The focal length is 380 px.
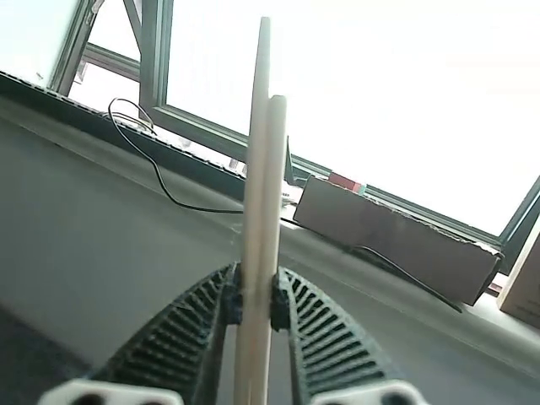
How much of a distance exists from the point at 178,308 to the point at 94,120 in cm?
40.8

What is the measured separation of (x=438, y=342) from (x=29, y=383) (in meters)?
0.439

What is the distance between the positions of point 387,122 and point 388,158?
6.8cm

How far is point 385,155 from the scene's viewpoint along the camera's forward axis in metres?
0.732

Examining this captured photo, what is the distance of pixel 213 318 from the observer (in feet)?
0.326

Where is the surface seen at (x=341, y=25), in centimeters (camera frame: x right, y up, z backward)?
(10.9, 31.4, -67.7)

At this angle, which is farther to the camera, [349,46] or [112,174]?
[349,46]

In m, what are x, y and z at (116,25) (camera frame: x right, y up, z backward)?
(-0.470, 0.511, -1.102)

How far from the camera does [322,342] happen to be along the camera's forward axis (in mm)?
92

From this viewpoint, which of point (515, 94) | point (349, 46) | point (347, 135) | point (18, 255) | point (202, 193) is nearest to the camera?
point (202, 193)

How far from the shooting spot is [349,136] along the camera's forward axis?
747 mm

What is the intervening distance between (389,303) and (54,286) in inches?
16.83

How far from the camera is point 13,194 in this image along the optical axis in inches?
20.59

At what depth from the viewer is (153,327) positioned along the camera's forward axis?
0.093 metres

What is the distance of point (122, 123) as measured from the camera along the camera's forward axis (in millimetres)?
441

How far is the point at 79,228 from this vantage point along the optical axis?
49.1 centimetres

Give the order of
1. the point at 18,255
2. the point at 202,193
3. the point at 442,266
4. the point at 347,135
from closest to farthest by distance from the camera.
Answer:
the point at 442,266 < the point at 202,193 < the point at 18,255 < the point at 347,135

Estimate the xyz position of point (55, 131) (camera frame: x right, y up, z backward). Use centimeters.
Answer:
(-27.9, 8.9, -47.4)

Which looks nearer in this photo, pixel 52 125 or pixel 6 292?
pixel 52 125

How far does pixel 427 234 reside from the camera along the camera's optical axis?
339 mm

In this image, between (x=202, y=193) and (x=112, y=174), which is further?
(x=112, y=174)

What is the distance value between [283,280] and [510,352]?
0.303 meters

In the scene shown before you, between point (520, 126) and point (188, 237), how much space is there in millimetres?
558
